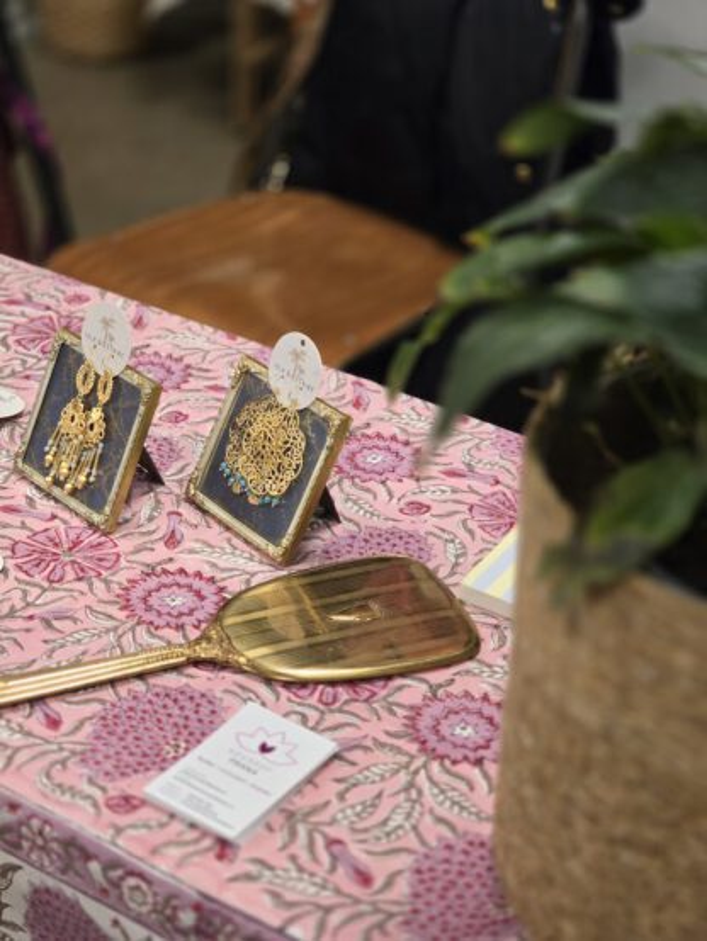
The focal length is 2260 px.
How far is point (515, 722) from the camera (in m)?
1.067
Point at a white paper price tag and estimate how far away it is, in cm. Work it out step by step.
Location: (294, 371)
Edge pixels: (294, 333), (296, 408)
Size in pixels = sqrt((296 - 294)**2 + (408 - 333)**2) = 75 px
Actual size ~ 4.4 cm
Depth = focal length * actual size / size in pixels = 2260 * 4.4 / 75 = 132.6 cm
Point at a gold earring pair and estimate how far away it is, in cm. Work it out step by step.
Location: (79, 433)
Edge pixels: (65, 491), (94, 369)
Size in pixels = sqrt((94 - 65)**2 + (491 - 369)**2) = 125 px
Actual size ~ 7.6 cm
Depth = focal length * actual size / size in pixels = 2260 * 7.6 / 125 = 137.4 cm
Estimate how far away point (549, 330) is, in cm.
93.7
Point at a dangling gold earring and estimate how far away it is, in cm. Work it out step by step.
Location: (68, 430)
Edge pixels: (51, 483), (89, 362)
Size in pixels = sqrt((89 - 51)**2 + (483 - 362)**2) = 127 px
Actual size ~ 7.7 cm
Depth = focal length * actual size / size in pixels = 2260 * 7.7 / 127 = 137.0 cm
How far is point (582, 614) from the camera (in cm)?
99.8
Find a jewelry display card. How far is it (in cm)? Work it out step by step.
Location: (269, 450)
Edge pixels: (259, 549), (265, 369)
Size in pixels = sqrt((265 - 259)**2 + (549 - 369)**2) = 180 px
Actual size ~ 10.7 cm
Depth = focal length * actual size / size in pixels = 2260 * 10.7 / 180 = 134.3 cm
